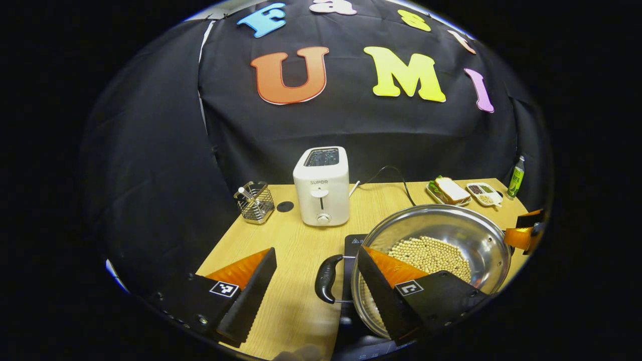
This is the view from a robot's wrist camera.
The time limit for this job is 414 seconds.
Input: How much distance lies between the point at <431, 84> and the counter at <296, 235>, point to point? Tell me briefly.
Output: Taking depth into account, the point at <431, 84> and the counter at <296, 235> are 31.4 inches apart.
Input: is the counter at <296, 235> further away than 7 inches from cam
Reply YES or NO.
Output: YES
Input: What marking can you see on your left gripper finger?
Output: It has a black-and-white square marker on it.
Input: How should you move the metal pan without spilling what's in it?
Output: Grip its handle, keep it level, move slowly.
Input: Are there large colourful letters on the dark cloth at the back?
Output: Yes, there are.
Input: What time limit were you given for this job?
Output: 414 seconds
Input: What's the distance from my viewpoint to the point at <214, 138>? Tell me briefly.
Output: From the viewpoint of this photo, the point at <214, 138> is 21.5 inches away.
